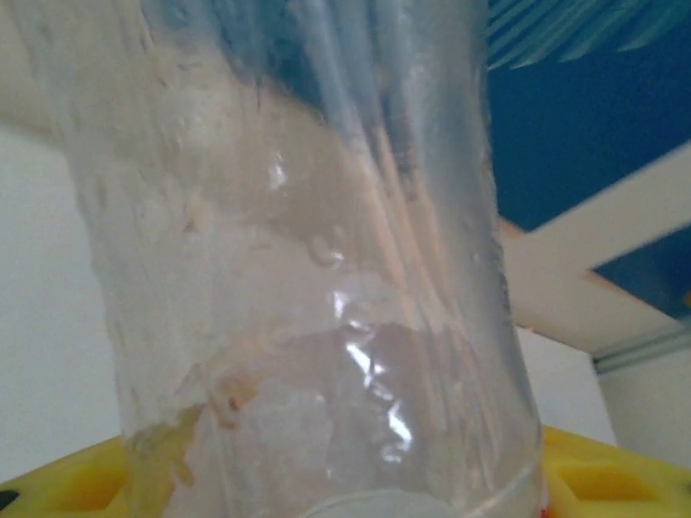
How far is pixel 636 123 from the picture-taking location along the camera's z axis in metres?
0.39

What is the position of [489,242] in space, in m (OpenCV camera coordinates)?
(0.157, -0.018, 0.519)

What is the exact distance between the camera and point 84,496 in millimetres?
63

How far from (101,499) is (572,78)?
39.3 centimetres

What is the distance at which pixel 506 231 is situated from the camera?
0.51m

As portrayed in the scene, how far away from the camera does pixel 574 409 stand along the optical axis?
2.185 feet

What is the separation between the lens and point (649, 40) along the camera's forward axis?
0.33 metres

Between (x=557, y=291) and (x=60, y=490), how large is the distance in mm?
639

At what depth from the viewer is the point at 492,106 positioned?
37.4 cm

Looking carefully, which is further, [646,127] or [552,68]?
[646,127]

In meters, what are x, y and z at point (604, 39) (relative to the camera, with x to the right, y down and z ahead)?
(0.180, -0.153, 0.330)

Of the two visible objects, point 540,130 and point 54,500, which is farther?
point 540,130

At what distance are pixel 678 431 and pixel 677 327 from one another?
0.499 ft

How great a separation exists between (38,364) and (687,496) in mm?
335

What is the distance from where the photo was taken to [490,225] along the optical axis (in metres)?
0.50

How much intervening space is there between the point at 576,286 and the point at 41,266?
581mm

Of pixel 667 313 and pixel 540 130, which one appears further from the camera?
pixel 667 313

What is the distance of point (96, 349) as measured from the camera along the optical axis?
0.32 meters

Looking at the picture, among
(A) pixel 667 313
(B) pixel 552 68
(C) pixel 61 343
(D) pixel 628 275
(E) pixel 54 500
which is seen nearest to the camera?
(E) pixel 54 500

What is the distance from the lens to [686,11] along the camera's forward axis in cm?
31.5

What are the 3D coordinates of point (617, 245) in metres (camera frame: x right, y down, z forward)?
(0.308, -0.016, 0.538)

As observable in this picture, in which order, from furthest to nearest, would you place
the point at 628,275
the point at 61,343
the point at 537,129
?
the point at 628,275
the point at 537,129
the point at 61,343
